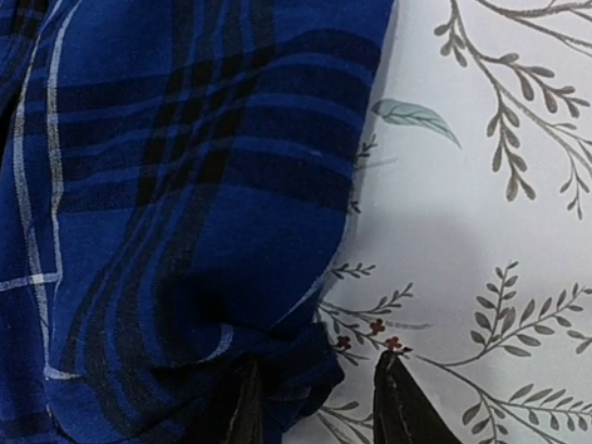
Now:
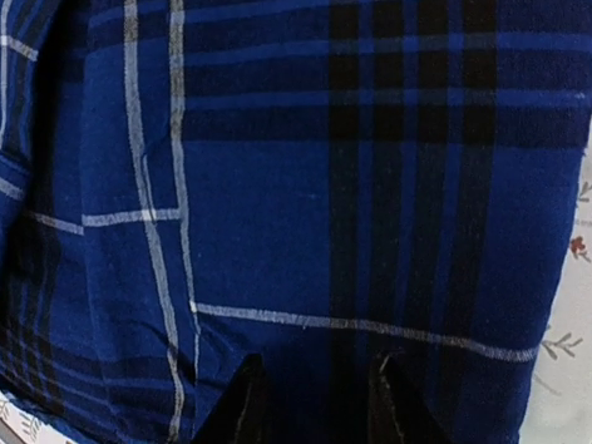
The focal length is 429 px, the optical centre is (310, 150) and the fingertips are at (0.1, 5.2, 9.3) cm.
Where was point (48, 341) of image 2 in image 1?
out of view
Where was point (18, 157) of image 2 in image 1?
out of view
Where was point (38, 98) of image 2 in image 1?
out of view
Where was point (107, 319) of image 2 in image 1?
[5, 377]
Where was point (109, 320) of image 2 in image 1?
[7, 378]
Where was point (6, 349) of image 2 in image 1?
out of view
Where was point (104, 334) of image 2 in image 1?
[3, 392]
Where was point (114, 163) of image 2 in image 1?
[9, 237]
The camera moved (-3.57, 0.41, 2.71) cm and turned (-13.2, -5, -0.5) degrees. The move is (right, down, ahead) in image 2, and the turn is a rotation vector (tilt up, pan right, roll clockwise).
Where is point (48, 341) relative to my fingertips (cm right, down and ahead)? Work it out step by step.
Same point in image 1: out of view, so can't triangulate
Estimated depth ≈ 11.3 cm
Right of the camera ≈ -8.6 cm
Down from the camera ≈ 6.3 cm
Offset = (right, down, depth) − fingertips = (-8.6, 6.3, 11.3) − (0.1, 5.2, 9.3) = (-8.7, 1.1, 2.0) cm
Would the fingertips close on that exact spot? no
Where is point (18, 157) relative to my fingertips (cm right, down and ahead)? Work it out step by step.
Same point in image 1: out of view, so can't triangulate
Estimated depth ≈ 10.7 cm
Right of the camera ≈ -8.7 cm
Down from the camera ≈ 0.2 cm
Offset = (right, down, depth) − fingertips = (-8.7, 0.2, 10.7) − (0.1, 5.2, 9.3) = (-8.8, -5.0, 1.4) cm
Would the fingertips close on that exact spot? no
